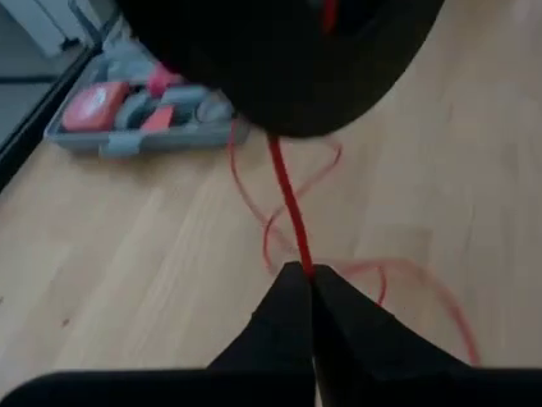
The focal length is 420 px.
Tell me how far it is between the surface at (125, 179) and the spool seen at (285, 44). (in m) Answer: 0.320 m
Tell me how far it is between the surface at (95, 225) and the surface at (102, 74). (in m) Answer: 0.182 m
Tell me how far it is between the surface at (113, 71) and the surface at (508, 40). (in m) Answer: 0.364 m
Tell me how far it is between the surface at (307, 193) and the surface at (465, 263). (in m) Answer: 0.112 m
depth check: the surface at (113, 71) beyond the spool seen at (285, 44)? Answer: yes
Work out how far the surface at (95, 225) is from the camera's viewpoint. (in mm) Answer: 333 mm
